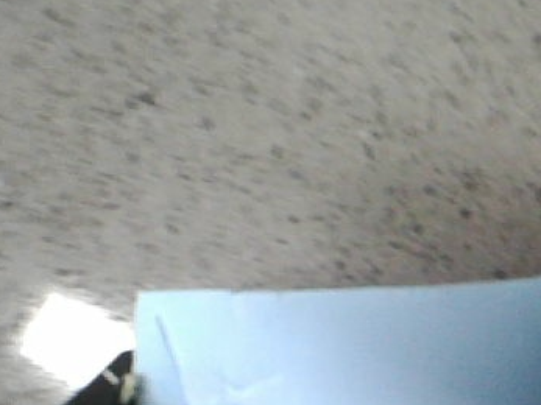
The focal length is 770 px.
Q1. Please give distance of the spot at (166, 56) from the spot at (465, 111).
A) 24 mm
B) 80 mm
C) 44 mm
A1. B) 80 mm

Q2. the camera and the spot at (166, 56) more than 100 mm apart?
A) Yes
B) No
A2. A) Yes

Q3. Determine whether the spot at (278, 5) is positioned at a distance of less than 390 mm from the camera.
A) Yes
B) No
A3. A) Yes

